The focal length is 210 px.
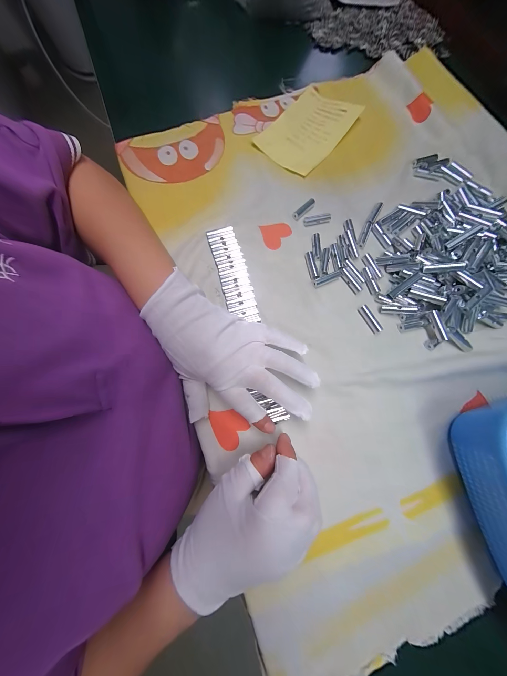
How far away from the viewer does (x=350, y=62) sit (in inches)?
14.65

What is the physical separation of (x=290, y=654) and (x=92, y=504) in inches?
8.32

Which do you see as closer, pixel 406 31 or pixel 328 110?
pixel 328 110

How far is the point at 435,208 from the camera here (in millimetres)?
269

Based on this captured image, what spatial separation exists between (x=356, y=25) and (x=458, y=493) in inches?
28.02

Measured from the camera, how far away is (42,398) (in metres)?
0.138

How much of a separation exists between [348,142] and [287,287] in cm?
24.9

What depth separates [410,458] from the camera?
0.699 ft

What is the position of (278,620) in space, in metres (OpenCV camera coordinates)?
(0.022, 0.250, 0.189)

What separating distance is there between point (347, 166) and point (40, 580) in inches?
19.42

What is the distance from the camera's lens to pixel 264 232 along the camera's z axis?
0.285m

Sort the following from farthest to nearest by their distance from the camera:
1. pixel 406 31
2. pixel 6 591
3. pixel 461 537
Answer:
pixel 406 31 → pixel 461 537 → pixel 6 591

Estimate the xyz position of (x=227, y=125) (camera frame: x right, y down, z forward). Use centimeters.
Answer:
(-4.0, -33.0, 33.1)

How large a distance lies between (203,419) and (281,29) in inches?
28.20

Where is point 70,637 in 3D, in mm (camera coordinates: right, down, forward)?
(-111, 181, 129)

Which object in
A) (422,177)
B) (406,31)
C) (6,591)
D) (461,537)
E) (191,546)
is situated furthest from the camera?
(406,31)

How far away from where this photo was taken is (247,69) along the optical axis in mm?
557

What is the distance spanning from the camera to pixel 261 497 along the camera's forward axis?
164 mm

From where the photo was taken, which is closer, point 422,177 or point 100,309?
point 100,309

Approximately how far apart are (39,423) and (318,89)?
551 millimetres

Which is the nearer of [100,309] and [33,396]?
[33,396]

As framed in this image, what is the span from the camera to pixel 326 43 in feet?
1.238

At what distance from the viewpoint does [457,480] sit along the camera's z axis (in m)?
0.209
